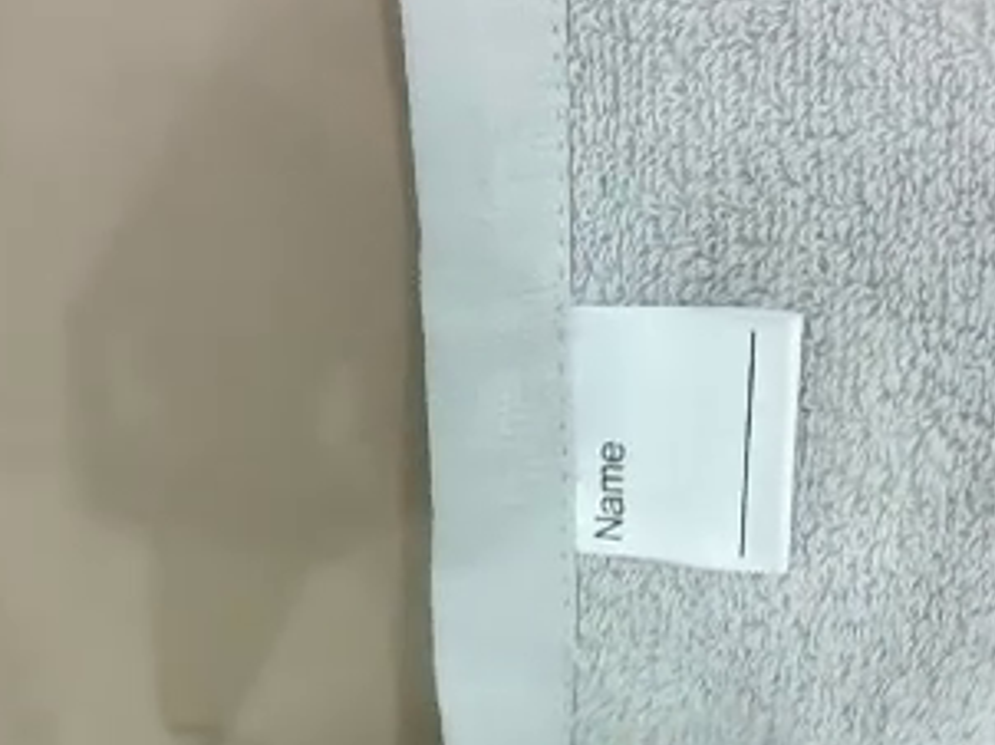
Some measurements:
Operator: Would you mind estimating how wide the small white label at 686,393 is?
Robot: About 3 cm.
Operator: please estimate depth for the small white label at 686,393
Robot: Somewhere near 14 cm.
